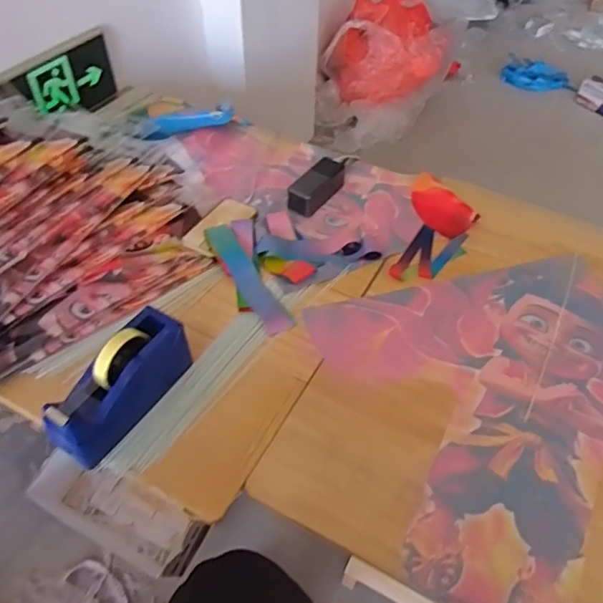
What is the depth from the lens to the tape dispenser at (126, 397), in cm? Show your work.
Edge pixels: (179, 322), (59, 447)
Actual size parallel to the image plane ≈ 23.1 cm
Apparent size = √((179 − 59)² + (447 − 322)²) = 173 px
Focal length ≈ 540 px
Depth = focal length × actual size / apparent size = 540 × 23.1 / 173 = 72.1 cm
